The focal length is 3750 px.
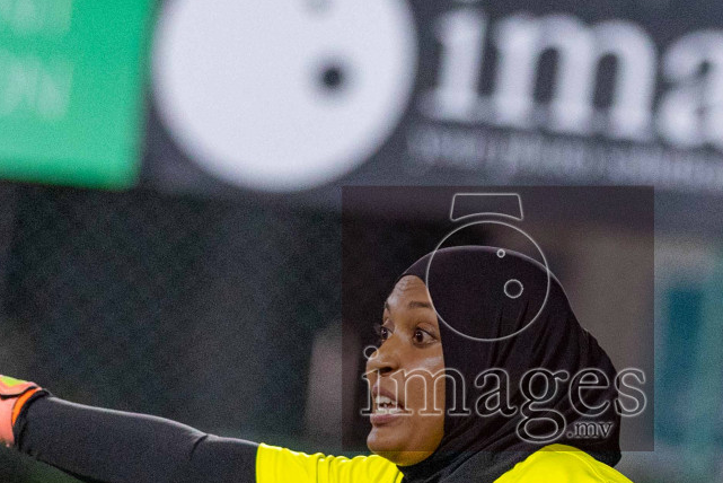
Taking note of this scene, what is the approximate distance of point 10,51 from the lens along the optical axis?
39.3ft

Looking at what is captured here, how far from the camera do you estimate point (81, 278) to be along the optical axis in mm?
19947

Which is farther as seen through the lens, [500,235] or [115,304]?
[115,304]

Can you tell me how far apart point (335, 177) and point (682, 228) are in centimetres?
110

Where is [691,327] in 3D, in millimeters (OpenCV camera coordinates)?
(1570, 409, 17795)

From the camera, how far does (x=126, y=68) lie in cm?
1195

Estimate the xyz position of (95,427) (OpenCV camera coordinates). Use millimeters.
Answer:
(-436, 304, 6165)

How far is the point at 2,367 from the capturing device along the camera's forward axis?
20.6 meters

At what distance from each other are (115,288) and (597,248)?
9.55 feet

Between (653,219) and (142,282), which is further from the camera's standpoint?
(142,282)

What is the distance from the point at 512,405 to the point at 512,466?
10 centimetres

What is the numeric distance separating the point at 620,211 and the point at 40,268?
10188mm

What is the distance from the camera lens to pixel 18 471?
16869mm

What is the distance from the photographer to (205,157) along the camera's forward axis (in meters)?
11.8

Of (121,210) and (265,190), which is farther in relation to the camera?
(121,210)

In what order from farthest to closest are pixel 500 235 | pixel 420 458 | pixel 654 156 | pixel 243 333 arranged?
pixel 243 333, pixel 654 156, pixel 500 235, pixel 420 458

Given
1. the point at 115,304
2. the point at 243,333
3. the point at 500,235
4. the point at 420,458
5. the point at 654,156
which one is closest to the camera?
the point at 420,458

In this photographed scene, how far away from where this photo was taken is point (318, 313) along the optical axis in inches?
853

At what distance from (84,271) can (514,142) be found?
8199 mm

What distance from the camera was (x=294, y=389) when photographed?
21.9 meters

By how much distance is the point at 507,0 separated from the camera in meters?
11.8

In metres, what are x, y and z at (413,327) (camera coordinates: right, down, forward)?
(0.07, 0.12, 5.33)

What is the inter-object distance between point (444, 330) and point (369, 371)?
18 centimetres
